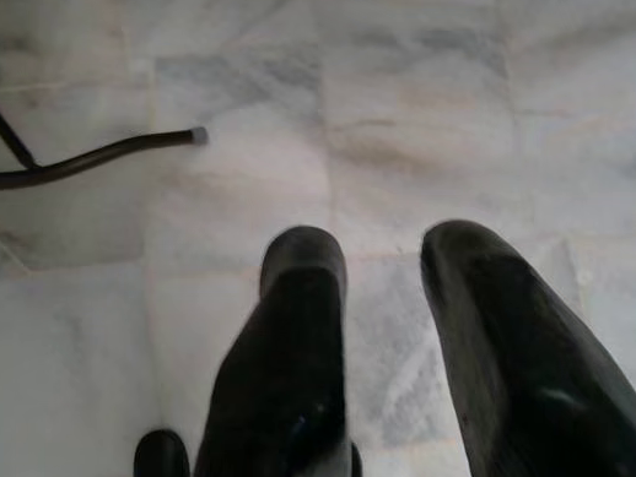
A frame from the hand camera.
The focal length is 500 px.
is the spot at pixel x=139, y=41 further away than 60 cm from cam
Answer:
Yep
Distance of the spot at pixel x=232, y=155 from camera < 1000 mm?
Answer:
Yep
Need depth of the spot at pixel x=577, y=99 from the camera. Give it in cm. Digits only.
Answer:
74.8
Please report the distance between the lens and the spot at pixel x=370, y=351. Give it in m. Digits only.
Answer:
0.648
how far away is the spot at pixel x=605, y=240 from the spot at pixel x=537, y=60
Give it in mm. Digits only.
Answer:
302
